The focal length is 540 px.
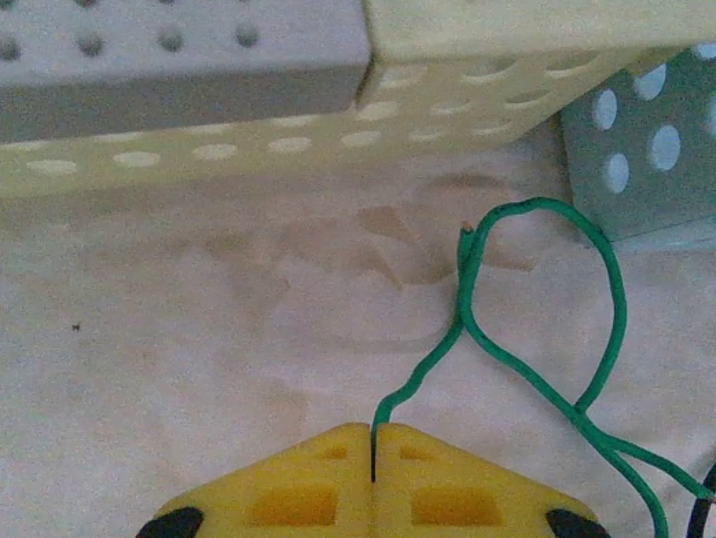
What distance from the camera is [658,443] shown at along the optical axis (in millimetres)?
136

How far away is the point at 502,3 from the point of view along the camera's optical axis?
0.166 feet

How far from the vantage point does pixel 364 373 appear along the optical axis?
0.126 m

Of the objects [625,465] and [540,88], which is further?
[625,465]

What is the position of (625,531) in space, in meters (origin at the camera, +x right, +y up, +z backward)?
(0.065, -0.064, -0.131)

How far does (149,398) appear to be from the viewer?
11.8cm

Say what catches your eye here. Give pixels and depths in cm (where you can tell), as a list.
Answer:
- pale yellow perforated basket (283, 147): 11.1 cm
- thin green wire (617, 306)

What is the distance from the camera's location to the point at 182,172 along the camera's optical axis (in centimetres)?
11.8

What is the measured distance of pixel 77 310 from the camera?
118 mm

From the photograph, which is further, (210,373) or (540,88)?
(210,373)

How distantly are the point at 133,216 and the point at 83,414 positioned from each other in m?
0.044

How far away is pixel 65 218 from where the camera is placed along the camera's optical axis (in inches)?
4.72

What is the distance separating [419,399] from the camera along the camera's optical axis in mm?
127

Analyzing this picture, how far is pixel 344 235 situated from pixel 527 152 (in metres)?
0.054

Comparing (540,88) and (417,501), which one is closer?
(417,501)

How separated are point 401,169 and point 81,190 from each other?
74 millimetres

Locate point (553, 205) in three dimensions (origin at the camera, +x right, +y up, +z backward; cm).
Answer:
(5.0, 1.6, -13.7)

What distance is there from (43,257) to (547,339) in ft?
0.390
